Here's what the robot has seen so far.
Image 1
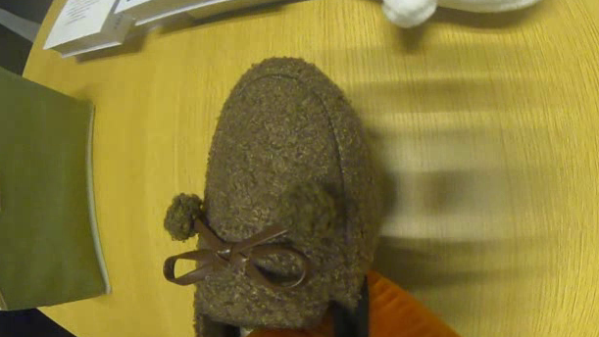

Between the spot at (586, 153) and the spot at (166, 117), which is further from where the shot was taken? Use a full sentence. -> As for the spot at (166, 117) and the spot at (586, 153), the farther away is the spot at (166, 117).
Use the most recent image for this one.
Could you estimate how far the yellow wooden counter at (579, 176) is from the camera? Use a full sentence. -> In camera coordinates, the yellow wooden counter at (579, 176) has a depth of 6.8 inches.
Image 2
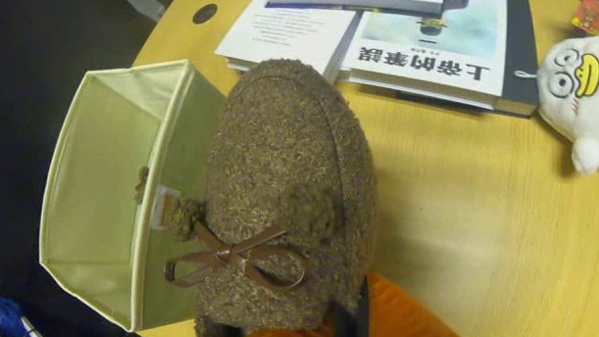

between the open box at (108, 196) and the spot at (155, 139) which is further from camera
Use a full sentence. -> Between the open box at (108, 196) and the spot at (155, 139), the more distant from the lens is the spot at (155, 139).
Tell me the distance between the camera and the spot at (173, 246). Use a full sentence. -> The scene depth at the spot at (173, 246) is 10.4 inches.
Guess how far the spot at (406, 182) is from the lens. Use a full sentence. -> The spot at (406, 182) sits 13.4 inches from the camera.
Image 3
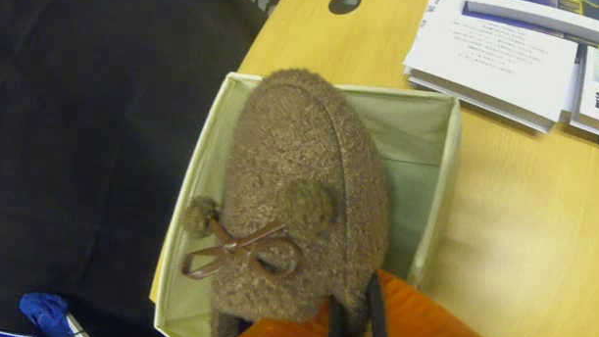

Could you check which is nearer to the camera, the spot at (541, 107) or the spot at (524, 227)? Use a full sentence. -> From the camera's viewpoint, the closer of the spot at (541, 107) and the spot at (524, 227) is the spot at (541, 107).
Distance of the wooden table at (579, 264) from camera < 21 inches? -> yes
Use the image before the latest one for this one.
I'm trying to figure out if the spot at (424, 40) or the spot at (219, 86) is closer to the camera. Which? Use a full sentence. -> For the spot at (424, 40) versus the spot at (219, 86), closer to the camera is the spot at (424, 40).
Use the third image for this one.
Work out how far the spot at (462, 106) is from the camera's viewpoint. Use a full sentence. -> From where the picture was taken, the spot at (462, 106) is about 13.3 inches away.
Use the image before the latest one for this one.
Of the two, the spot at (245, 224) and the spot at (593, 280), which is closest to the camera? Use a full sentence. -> Of the spot at (245, 224) and the spot at (593, 280), the camera is closer to the spot at (245, 224).
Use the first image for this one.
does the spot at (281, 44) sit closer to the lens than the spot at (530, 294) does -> no
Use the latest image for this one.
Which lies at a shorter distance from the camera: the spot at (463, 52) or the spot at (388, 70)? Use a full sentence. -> Looking at the spot at (463, 52) and the spot at (388, 70), what sits nearer the lens is the spot at (463, 52).
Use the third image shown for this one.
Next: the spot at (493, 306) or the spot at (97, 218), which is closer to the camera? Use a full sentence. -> Of the spot at (97, 218) and the spot at (493, 306), the one nearer the lens is the spot at (493, 306).
